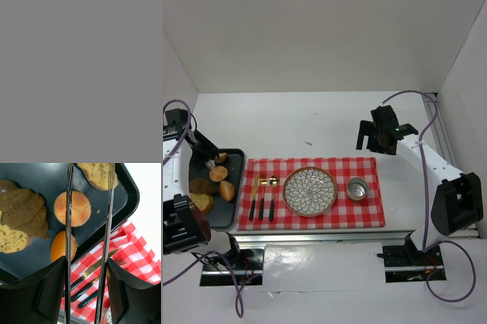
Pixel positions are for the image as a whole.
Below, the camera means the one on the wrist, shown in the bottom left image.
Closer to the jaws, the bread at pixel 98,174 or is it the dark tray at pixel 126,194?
bread
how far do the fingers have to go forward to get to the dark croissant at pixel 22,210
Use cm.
7.6
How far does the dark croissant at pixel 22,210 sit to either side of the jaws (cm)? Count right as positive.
-9.4
